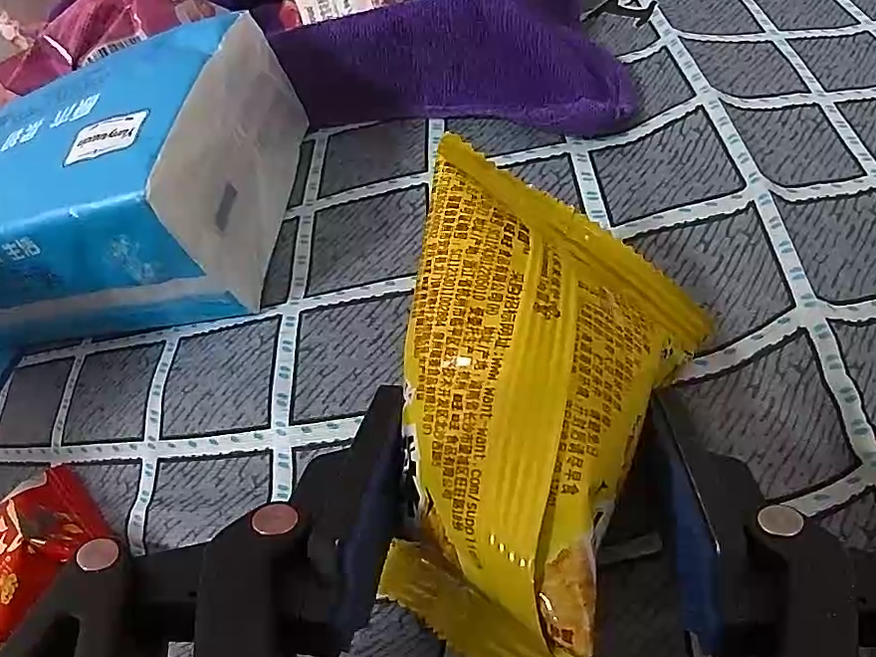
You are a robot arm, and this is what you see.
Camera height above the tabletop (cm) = 11.5
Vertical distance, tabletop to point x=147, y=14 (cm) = 5.1
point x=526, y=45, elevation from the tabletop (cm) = 2.3
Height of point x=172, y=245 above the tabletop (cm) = 3.7
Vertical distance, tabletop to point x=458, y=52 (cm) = 2.3
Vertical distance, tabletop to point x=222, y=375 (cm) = 0.0
